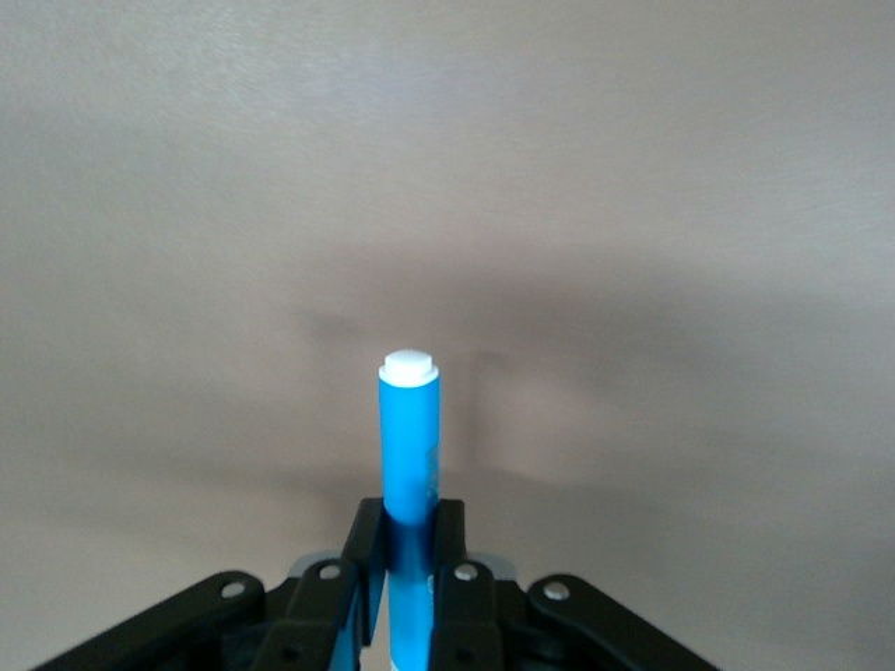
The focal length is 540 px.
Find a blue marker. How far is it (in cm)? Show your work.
Pixel: (409, 376)
Edges: (386, 510), (434, 510)
Size in the image = 434 − 386 = 48 px
Real size ≈ 1.3 cm
Distance = focal length × real size / size in the image = 540 × 1.3 / 48 = 14.6 cm
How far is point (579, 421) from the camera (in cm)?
18.7
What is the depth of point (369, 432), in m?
0.19
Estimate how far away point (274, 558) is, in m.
0.21
